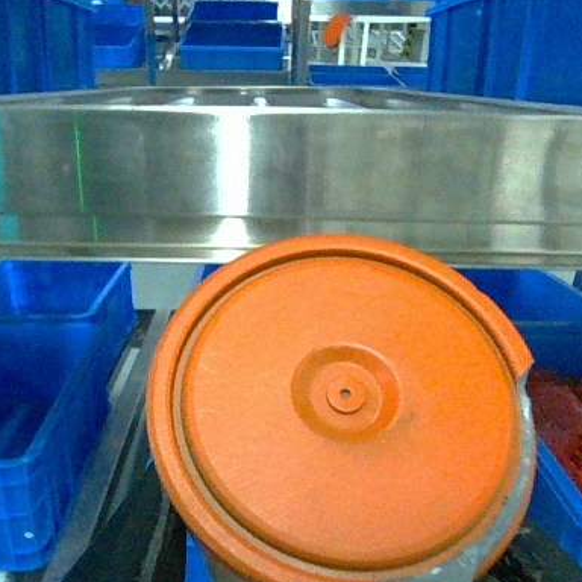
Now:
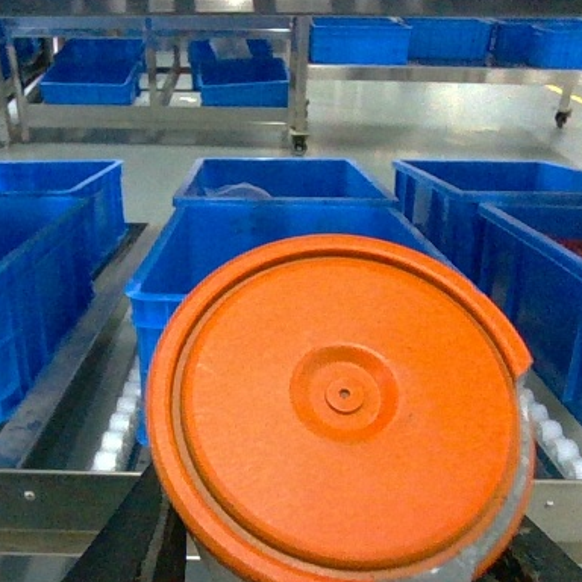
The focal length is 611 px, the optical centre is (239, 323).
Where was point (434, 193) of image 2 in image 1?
hidden
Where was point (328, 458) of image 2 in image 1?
moved
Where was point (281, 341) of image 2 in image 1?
moved
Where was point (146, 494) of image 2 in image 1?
on the gripper
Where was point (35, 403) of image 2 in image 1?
[68, 549]
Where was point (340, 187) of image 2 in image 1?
hidden
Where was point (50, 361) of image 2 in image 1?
[77, 496]
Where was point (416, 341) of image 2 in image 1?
moved
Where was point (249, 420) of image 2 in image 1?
moved
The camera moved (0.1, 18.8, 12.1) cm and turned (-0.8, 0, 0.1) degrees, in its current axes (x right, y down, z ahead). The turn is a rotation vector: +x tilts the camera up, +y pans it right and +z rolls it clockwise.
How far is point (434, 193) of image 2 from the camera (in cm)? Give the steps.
In image 1: hidden, so can't triangulate
Depth ≈ 104.5 cm
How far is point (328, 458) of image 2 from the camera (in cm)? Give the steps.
In image 1: it moved, so can't triangulate
Depth ≈ 6.6 cm
